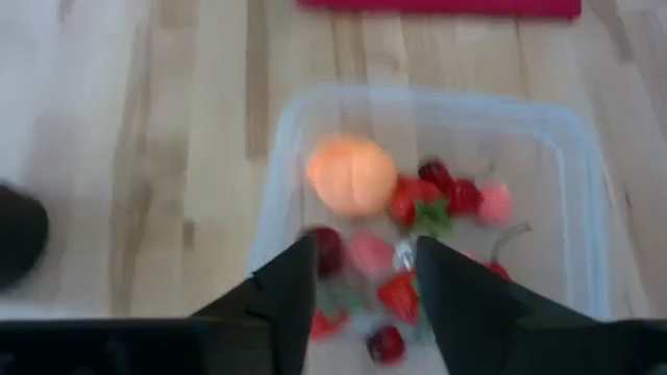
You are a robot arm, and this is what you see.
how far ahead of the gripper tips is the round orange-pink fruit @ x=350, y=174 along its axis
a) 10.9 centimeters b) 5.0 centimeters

a

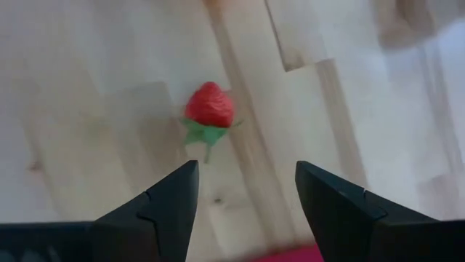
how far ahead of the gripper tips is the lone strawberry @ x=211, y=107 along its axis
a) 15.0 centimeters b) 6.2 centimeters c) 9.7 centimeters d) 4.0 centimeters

d

